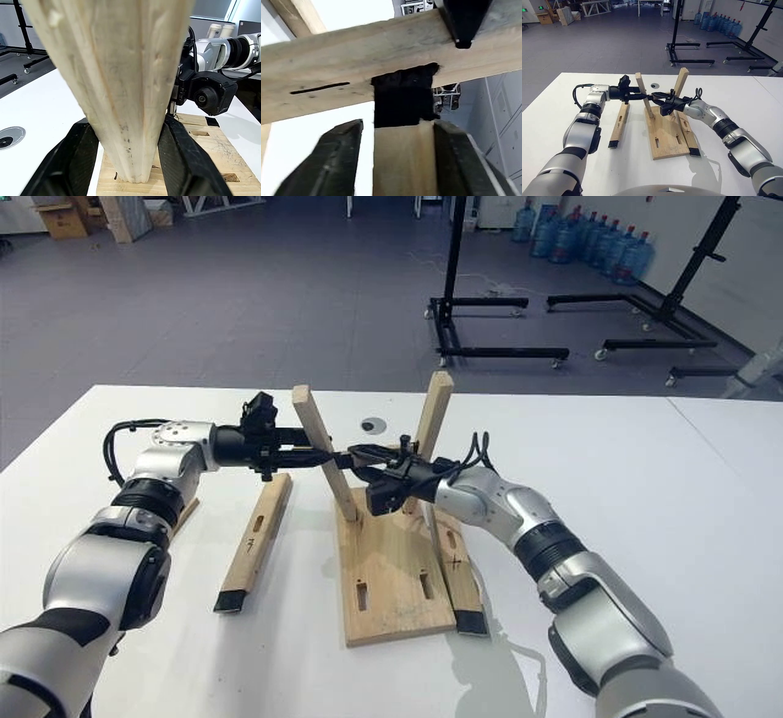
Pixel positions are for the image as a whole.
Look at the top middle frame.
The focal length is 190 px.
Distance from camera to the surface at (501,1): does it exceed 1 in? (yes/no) Yes.
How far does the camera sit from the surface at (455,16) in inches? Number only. 3.2
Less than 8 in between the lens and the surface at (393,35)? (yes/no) Yes.
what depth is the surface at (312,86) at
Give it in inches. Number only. 3.8
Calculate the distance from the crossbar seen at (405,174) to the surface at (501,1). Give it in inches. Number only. 3.4
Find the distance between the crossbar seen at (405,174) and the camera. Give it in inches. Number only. 3.1
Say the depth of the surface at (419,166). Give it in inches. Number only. 3.1
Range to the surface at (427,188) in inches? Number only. 3.0
